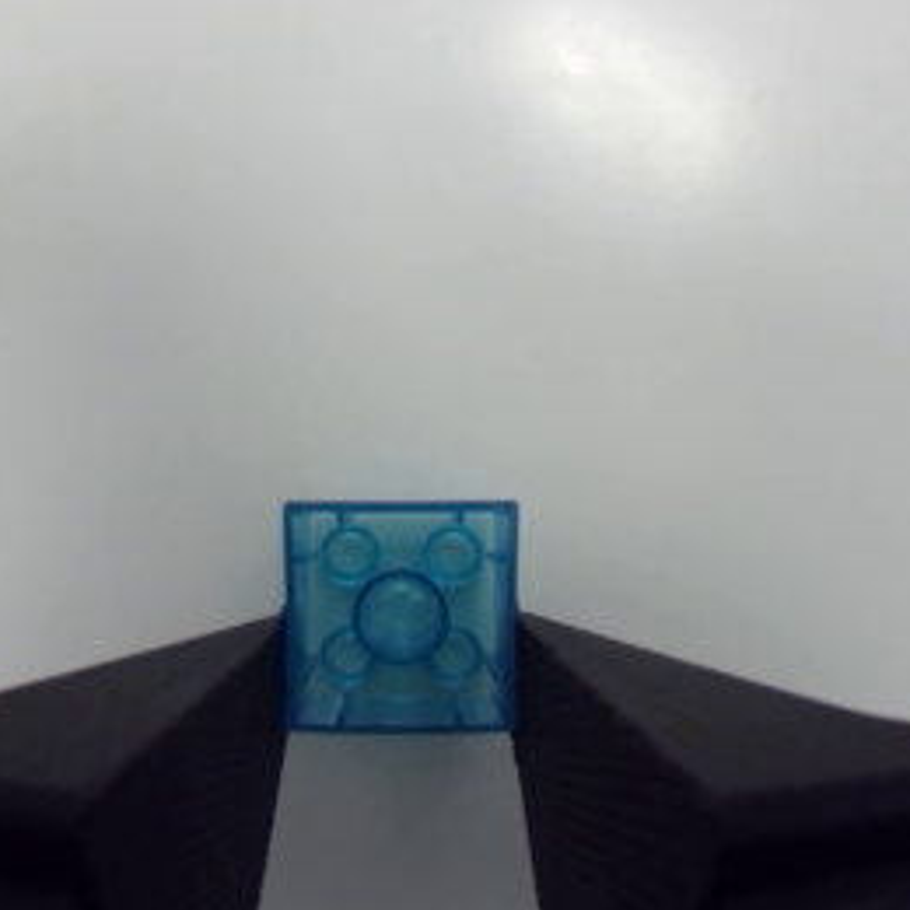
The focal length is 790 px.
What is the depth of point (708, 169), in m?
0.138
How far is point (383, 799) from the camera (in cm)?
12.4
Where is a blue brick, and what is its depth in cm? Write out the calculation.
Position in the image: (397, 568)
Endpoints: (288, 616), (512, 616)
Apparent size = 512 − 288 = 224 px
Actual size ≈ 2.9 cm
Depth = focal length × actual size / apparent size = 790 × 2.9 / 224 = 10.2 cm
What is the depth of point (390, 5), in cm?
14.3
